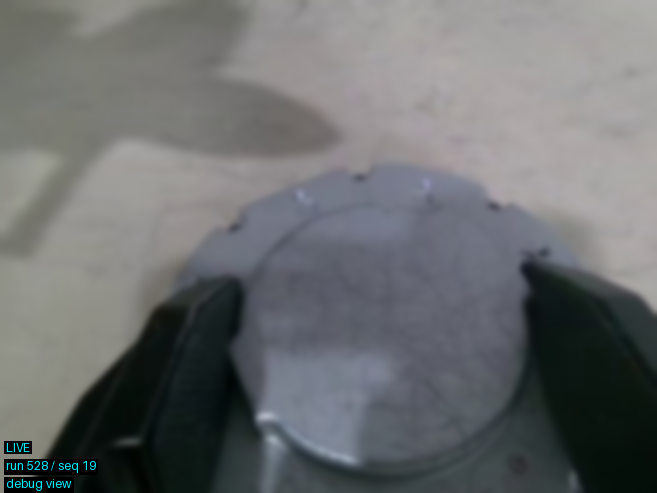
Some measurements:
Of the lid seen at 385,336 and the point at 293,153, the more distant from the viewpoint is the point at 293,153.
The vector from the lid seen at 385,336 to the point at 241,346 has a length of 0.027 metres.
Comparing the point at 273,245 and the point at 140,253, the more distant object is the point at 140,253.
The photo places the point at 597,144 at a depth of 0.172 metres.
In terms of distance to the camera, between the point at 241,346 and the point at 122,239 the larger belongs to the point at 122,239.
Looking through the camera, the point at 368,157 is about 0.173 metres away.
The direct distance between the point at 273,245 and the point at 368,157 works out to 0.076 metres.
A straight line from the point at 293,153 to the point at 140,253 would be 0.063 metres long.
